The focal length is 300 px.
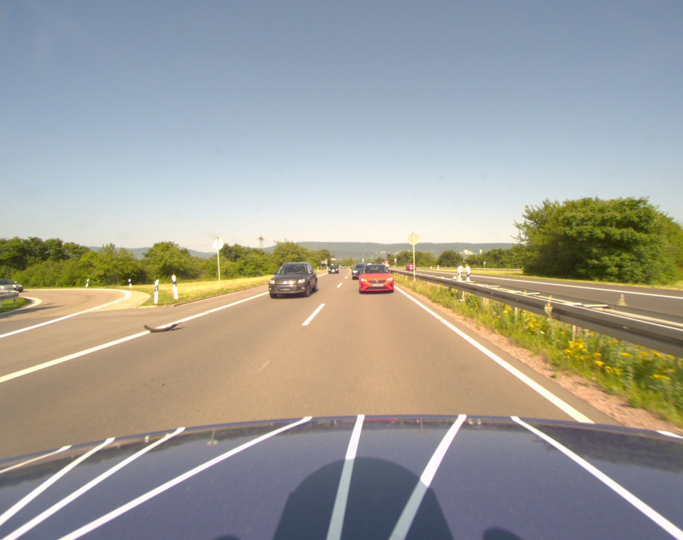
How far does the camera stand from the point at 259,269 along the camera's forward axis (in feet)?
220

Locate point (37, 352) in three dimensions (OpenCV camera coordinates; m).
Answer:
(-6.50, 1.78, 6.97)

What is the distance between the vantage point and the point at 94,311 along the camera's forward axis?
46.9 ft

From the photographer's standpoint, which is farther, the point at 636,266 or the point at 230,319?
the point at 636,266

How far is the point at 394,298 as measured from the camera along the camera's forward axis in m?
13.4

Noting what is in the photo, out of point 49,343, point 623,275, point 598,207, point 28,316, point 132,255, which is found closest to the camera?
point 49,343

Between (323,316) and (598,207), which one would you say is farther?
(598,207)

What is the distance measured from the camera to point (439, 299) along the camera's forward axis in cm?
1074

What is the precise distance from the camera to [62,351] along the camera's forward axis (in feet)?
22.7

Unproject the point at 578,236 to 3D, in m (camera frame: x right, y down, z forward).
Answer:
(18.81, -2.62, 22.37)

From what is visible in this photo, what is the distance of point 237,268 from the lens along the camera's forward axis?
64753 millimetres

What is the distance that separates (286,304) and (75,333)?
255 inches

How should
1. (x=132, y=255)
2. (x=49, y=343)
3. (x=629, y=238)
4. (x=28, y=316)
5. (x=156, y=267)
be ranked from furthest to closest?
(x=156, y=267), (x=132, y=255), (x=629, y=238), (x=28, y=316), (x=49, y=343)

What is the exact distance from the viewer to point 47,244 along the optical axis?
204 ft

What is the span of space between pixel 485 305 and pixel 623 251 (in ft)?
70.9

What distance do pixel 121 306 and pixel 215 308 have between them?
21.0ft

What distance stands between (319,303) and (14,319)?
1314cm

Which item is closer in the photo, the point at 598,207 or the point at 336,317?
the point at 336,317

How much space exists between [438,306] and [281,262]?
64255 mm

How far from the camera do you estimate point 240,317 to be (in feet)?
33.1

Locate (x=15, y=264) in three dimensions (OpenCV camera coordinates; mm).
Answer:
(-60035, -1097, 60033)

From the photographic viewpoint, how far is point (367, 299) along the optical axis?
13.4 metres

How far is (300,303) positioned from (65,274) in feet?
176
